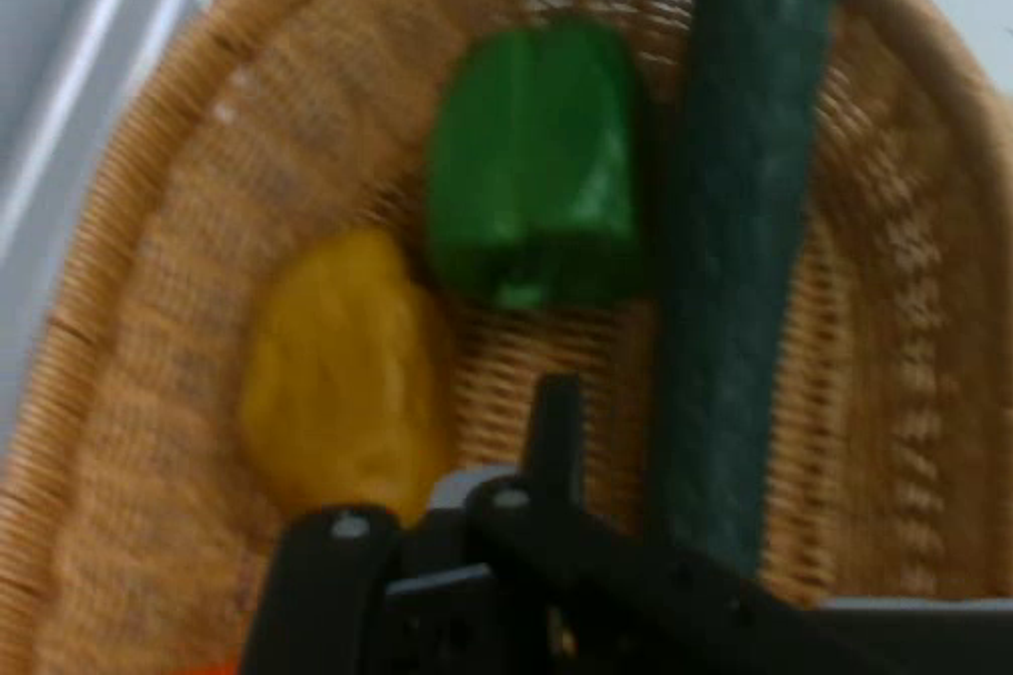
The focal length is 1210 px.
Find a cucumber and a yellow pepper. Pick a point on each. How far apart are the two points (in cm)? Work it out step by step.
Cucumber: at (750, 173), depth ≈ 31.0 cm
Yellow pepper: at (348, 374), depth ≈ 33.4 cm
Difference in the image plane ≈ 12.1 cm
Depth difference = 33.4 − 31.0 = 2.4 cm
Total distance = √(difference in the image plane² + depth difference²) = √(12.1² + 2.4²) = 12.3 cm
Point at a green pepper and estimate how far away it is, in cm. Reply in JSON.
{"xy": [539, 169], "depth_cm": 33.3}
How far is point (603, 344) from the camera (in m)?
0.380
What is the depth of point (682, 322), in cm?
31.4
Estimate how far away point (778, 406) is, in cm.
36.8
